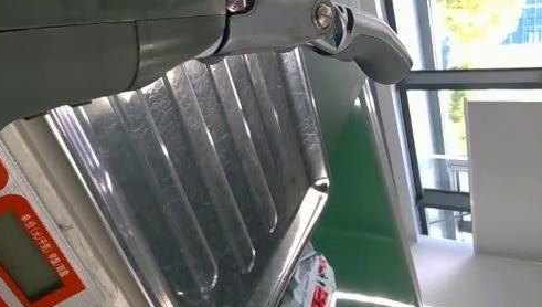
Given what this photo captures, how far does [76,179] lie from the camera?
0.671ft

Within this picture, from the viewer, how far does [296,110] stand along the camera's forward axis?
0.405 m

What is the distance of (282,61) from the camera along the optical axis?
1.275ft

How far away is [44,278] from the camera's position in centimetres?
21.3

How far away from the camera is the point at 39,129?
187 mm

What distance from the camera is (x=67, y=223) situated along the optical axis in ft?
0.684

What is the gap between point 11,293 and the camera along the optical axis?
20.9 centimetres
